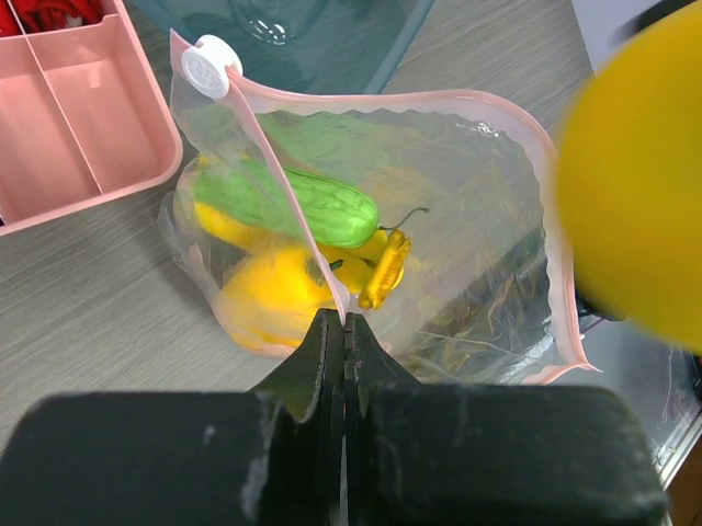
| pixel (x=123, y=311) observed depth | 37.6 cm |
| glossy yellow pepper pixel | (x=274, y=295) |
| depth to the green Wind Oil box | green Wind Oil box not visible |
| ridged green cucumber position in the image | (x=312, y=203) |
